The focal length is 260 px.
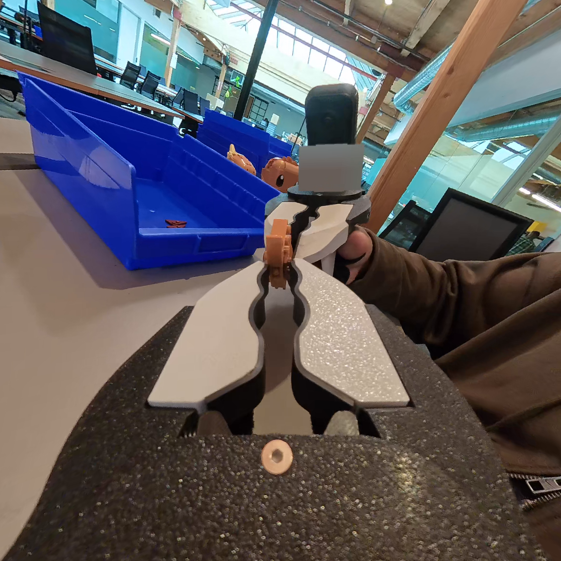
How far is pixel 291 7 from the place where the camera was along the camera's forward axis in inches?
187.19

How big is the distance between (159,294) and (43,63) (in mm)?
2463

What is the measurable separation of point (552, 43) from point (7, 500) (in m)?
4.807

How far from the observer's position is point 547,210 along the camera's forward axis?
12.655 ft

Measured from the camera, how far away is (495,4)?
4.109ft

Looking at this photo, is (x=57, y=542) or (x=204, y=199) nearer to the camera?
(x=57, y=542)

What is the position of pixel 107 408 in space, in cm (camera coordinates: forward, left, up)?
(6.1, 4.2, -3.1)

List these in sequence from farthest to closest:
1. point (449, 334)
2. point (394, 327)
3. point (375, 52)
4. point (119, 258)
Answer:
point (375, 52)
point (449, 334)
point (119, 258)
point (394, 327)

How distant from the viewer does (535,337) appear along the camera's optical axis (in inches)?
11.57

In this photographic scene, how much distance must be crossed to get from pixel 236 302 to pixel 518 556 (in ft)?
0.280

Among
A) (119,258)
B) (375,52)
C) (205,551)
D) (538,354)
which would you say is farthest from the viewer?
(375,52)

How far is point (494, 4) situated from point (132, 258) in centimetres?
202.1

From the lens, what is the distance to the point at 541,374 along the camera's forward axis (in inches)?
10.30

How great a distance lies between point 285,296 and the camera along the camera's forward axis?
0.340m

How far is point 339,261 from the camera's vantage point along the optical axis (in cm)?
26.7

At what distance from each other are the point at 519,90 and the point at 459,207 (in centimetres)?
359.0

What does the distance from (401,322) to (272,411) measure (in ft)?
0.984

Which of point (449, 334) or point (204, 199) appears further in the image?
point (204, 199)

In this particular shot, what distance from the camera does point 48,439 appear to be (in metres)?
0.125

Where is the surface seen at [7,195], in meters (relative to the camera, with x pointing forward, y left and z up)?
(0.268, 0.287, 0.088)

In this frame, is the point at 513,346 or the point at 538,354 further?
the point at 513,346

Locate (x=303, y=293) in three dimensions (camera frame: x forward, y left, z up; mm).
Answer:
(102, -9, -5)

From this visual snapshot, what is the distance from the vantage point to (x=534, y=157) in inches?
92.68
